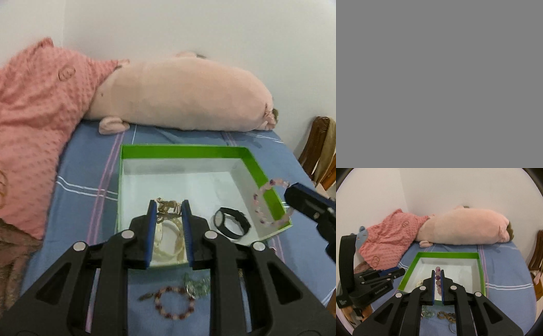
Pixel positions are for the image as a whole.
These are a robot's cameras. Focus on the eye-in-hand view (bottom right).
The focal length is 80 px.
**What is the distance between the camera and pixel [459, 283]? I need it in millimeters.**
It's about 287mm away.

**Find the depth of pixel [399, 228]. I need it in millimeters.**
It's roughly 472mm from the lens.

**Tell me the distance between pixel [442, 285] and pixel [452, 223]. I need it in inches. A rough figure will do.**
Somewhere around 16in.

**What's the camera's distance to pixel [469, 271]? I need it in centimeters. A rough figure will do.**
About 32cm.

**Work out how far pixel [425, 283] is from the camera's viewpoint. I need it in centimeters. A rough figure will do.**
Around 9cm.

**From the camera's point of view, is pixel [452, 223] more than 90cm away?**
No.

